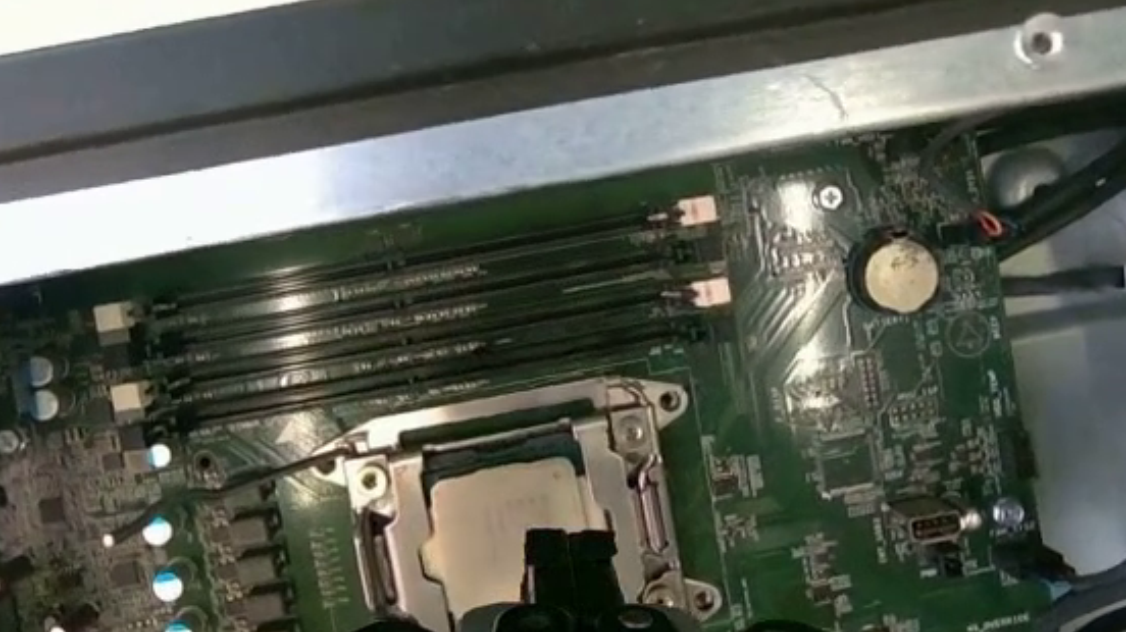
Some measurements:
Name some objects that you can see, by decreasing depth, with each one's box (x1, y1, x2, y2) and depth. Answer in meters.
1. black cable: [1002, 267, 1126, 298], 0.237 m
2. black cable: [104, 446, 351, 546], 0.216 m
3. white plastic connector: [689, 277, 732, 308], 0.201 m
4. white plastic connector: [675, 196, 718, 226], 0.200 m
5. white plastic connector: [108, 381, 153, 424], 0.197 m
6. white plastic connector: [94, 302, 139, 336], 0.197 m
7. black cable: [918, 110, 1006, 218], 0.195 m

